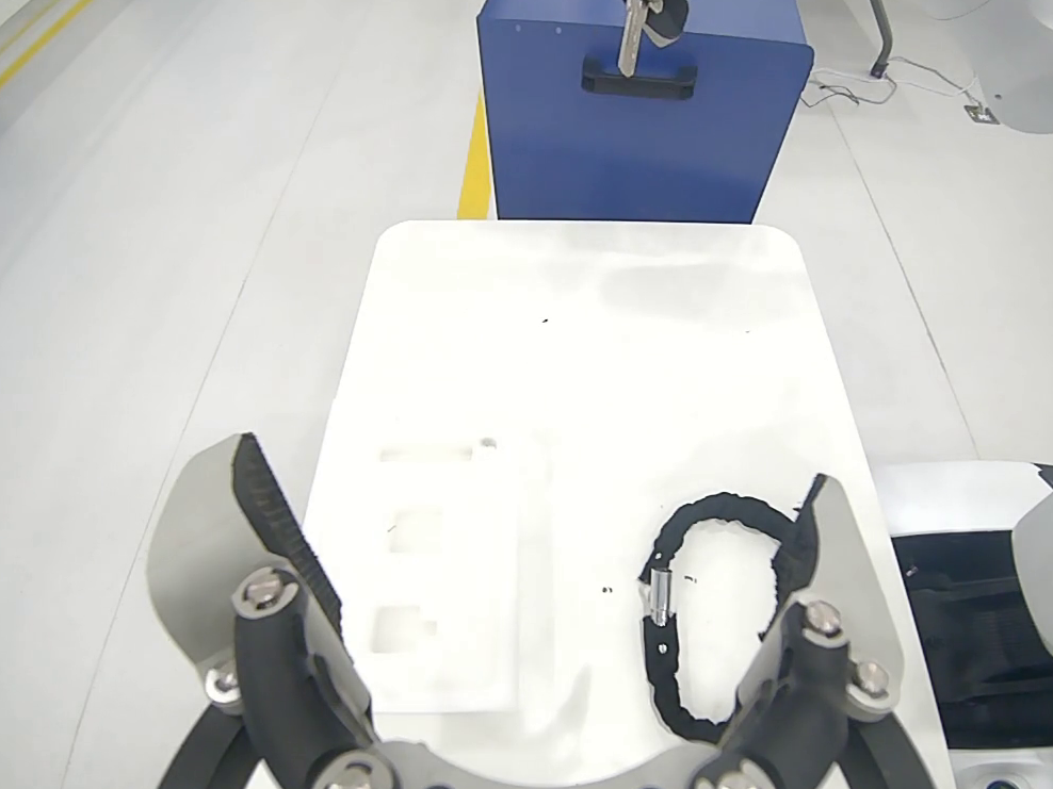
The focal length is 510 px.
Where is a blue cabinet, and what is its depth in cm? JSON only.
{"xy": [643, 149], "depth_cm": 69.2}
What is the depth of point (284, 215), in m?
1.644
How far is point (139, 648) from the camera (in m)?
1.043
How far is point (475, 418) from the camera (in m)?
0.537
